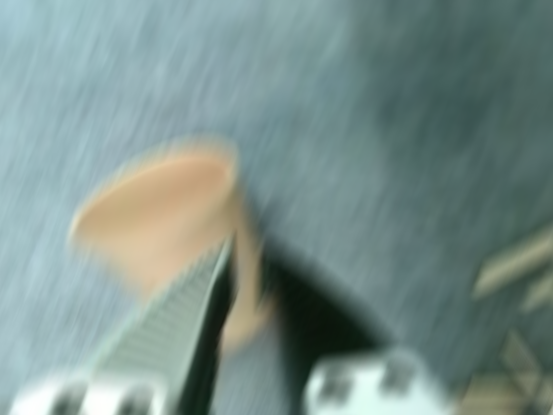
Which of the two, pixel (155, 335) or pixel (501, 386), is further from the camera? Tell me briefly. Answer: pixel (501, 386)
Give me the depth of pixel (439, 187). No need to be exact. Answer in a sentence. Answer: That's 21 cm.
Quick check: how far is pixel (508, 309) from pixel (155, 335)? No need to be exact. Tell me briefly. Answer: Best guess: 22 cm.
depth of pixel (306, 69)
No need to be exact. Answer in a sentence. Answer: It's 19 cm away.
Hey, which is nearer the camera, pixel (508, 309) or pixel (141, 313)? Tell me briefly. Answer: Pixel (141, 313), it seems.
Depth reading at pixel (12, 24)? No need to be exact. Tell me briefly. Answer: 18 cm, roughly.
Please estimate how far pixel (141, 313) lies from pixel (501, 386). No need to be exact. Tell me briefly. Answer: About 25 cm.
